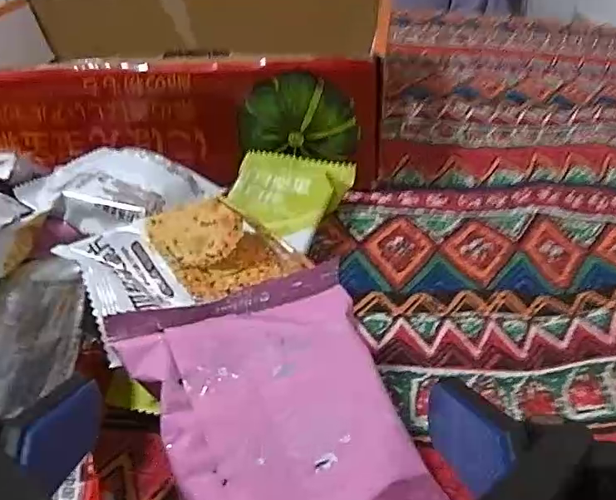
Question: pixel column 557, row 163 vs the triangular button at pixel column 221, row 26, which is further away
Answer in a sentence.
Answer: I don't see a triangular button.

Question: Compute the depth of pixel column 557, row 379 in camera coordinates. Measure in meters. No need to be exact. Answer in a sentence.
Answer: By my estimate, pixel column 557, row 379 is 0.20 m from the camera.

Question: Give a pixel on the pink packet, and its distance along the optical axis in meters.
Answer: column 283, row 414, 0.16 m

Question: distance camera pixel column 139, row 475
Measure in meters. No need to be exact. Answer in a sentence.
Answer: Pixel column 139, row 475 is at a depth of 0.17 m.

